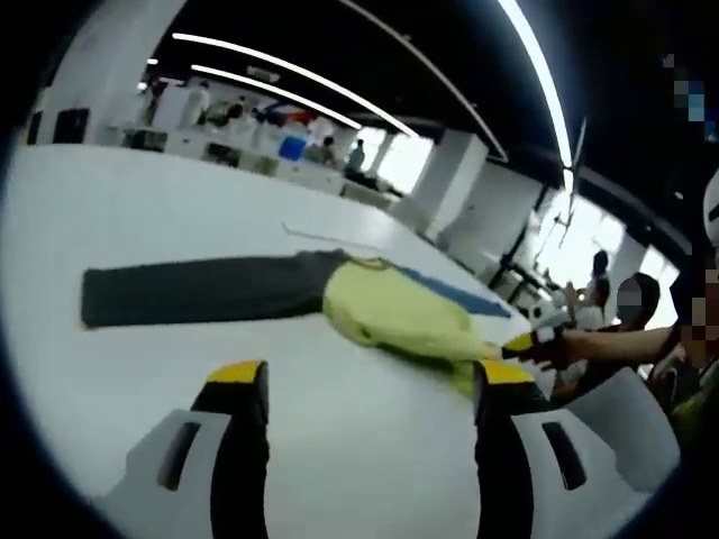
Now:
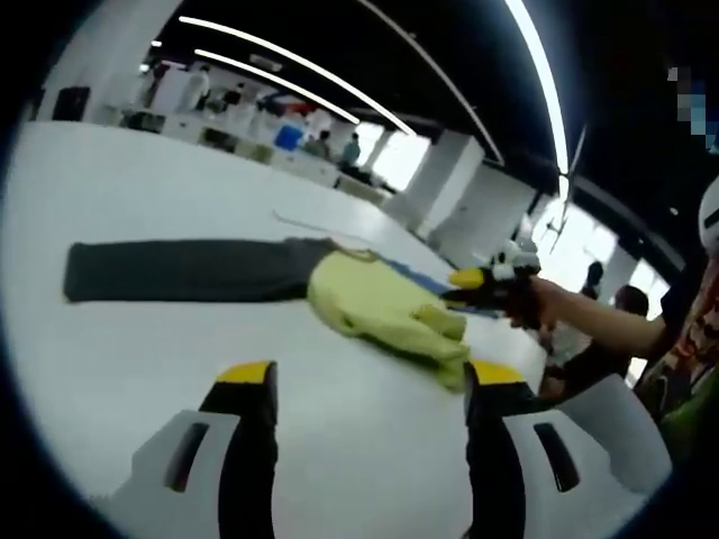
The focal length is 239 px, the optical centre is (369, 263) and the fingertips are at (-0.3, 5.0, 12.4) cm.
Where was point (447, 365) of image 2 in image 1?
[461, 368]
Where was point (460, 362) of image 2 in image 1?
[471, 363]
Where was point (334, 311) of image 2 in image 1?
[350, 323]
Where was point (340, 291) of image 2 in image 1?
[355, 302]
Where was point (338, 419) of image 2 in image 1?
[357, 427]
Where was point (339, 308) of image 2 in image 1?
[356, 319]
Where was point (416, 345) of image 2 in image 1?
[431, 350]
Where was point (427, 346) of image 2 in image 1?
[442, 350]
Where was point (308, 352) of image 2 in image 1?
[326, 364]
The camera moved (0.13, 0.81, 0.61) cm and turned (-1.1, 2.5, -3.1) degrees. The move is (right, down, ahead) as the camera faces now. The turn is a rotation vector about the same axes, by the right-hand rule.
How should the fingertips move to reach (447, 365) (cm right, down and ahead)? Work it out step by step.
Match in image 1: (461, 368)
Lens distortion: too large to triangulate
Estimated depth ≈ 27.8 cm
Right of the camera ≈ 10.2 cm
Down from the camera ≈ 13.2 cm
Offset = (right, down, depth) - fingertips = (10.2, 13.2, 27.8) - (-0.3, 5.0, 12.4) = (10.5, 8.2, 15.4) cm
Would the fingertips close on that exact spot? no
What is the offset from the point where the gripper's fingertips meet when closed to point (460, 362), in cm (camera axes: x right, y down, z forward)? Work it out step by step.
Match in image 1: (471, 363)
Lens distortion: too large to triangulate
Estimated depth ≈ 27.6 cm
Right of the camera ≈ 11.8 cm
Down from the camera ≈ 12.8 cm
Offset = (right, down, depth) - fingertips = (11.8, 12.8, 27.6) - (-0.3, 5.0, 12.4) = (12.1, 7.8, 15.2) cm
Would the fingertips close on that exact spot? no
